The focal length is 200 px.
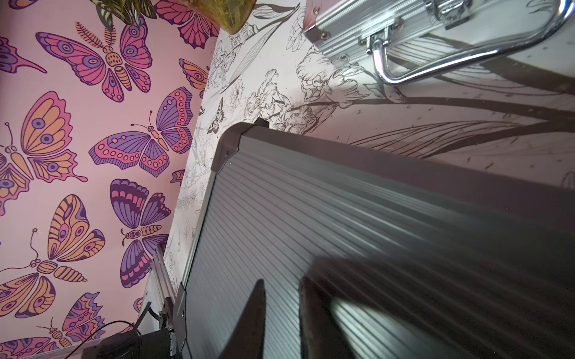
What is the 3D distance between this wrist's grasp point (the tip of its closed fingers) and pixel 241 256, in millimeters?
52

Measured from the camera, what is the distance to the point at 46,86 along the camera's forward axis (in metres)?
0.446

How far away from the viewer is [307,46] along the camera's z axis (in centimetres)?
27.5

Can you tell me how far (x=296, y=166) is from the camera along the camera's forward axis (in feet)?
0.376

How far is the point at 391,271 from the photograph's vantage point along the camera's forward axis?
7.2cm

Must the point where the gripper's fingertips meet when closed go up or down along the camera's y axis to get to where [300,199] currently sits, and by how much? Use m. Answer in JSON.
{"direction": "up", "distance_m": 0.039}

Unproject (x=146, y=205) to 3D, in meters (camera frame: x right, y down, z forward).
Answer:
(-0.416, 0.084, 0.616)

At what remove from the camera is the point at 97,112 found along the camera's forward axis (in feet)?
1.658

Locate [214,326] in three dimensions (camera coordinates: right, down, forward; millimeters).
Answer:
(-50, 103, 148)

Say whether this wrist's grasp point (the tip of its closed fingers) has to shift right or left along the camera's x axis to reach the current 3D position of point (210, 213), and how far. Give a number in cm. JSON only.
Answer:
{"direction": "left", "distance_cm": 6.7}

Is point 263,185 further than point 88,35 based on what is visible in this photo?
No

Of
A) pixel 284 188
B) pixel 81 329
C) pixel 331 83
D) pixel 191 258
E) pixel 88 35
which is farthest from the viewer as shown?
pixel 81 329

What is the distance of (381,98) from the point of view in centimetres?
18.7

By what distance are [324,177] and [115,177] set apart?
2.173ft

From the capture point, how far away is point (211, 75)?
21.30 inches

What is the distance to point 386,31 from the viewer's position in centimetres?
16.2

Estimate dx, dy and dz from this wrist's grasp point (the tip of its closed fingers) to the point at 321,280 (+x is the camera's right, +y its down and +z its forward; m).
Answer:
(0.017, -0.007, -0.006)

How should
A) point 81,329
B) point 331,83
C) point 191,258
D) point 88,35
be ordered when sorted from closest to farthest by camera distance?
point 191,258 < point 331,83 < point 88,35 < point 81,329

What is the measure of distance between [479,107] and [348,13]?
114 millimetres

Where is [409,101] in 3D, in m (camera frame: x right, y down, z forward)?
(0.107, -0.058, 0.169)

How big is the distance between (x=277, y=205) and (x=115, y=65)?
63.1 centimetres

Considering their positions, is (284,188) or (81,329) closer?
(284,188)

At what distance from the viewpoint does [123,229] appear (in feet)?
1.946

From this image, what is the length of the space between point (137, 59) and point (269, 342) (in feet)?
2.213

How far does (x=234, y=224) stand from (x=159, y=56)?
1.996 feet

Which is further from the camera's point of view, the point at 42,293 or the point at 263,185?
the point at 42,293

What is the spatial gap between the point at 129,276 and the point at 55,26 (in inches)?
24.78
